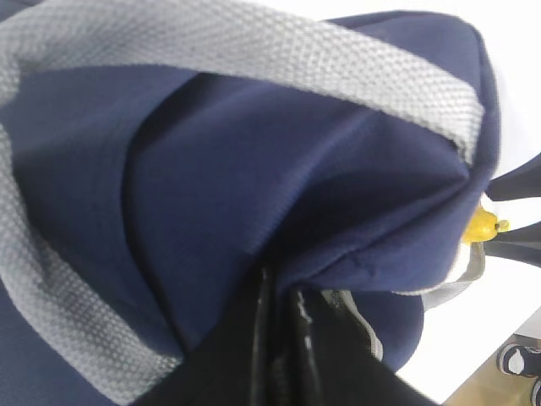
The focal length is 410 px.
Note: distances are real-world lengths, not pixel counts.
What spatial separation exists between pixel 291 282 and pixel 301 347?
0.022 metres

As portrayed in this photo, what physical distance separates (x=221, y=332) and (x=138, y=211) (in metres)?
0.038

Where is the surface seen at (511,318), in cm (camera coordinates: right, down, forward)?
(26.7, 14.3, 46.4)

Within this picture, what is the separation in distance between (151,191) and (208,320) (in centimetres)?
3.6

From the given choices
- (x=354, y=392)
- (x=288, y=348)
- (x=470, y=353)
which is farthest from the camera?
(x=470, y=353)

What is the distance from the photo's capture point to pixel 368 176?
0.361ft

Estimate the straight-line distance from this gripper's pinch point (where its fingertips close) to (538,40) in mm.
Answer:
519

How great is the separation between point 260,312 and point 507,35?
1.603 feet

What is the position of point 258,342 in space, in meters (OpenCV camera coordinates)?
(-0.002, 0.029, 0.080)

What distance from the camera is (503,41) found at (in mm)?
453

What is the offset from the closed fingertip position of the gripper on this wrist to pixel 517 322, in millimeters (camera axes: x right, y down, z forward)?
(274, 117, 348)

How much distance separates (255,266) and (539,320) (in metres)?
1.454

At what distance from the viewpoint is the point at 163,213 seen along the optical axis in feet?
0.333

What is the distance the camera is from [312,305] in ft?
0.307

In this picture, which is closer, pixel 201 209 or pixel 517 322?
pixel 201 209

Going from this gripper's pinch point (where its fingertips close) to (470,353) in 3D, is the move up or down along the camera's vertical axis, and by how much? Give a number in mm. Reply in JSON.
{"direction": "down", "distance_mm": 137}

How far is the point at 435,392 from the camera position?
407 mm

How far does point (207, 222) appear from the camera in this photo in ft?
0.332

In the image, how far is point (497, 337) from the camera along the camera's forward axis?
452mm

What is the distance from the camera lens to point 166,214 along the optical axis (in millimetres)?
102

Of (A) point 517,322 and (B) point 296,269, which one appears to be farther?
(A) point 517,322

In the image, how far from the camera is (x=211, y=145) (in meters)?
0.102

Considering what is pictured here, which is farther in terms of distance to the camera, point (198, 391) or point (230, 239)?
point (230, 239)

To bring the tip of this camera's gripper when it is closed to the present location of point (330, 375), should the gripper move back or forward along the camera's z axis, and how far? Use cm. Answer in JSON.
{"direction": "back", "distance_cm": 5.2}

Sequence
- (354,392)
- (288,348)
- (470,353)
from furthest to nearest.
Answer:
(470,353)
(288,348)
(354,392)

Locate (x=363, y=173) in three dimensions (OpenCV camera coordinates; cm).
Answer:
(2.5, -0.4, 11.0)
